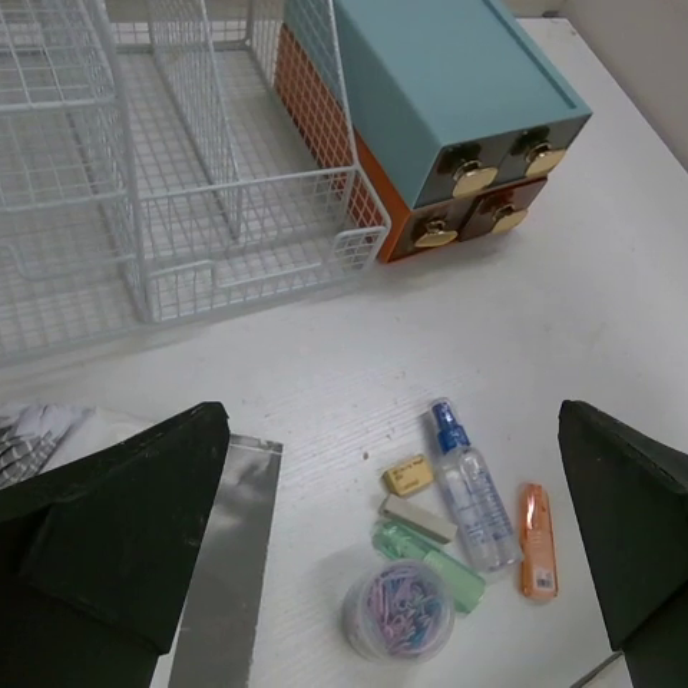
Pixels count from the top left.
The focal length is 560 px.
> Quick one: lateral offset from the jaws to the green stick @ (435, 564)? No need to be exact.
23mm to the right
> How far apart are the fingertips and the white eraser @ (420, 518)? No need to be exact.
264mm
> Advance the TCP 200mm along its approach direction: would it remain short of the yellow eraser @ (407, 475)?
no
> Measure how far the printed paper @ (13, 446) is from the gripper's fingertips. No need to be exact.
283mm
> What's the horizontal offset of the flat silver strip from the tool tip in this view? No need to be exact.
111mm to the left
> Determine the axial distance between the fingertips and the green stick @ (435, 564). No need to be exact.
49mm
> How far are you from the orange pen-like stick @ (536, 542)? Measure from the fingertips. No need to be exact.
314mm
> What's the approach-axis offset to the flat silver strip from the fingertips? No need to be exact.
39mm
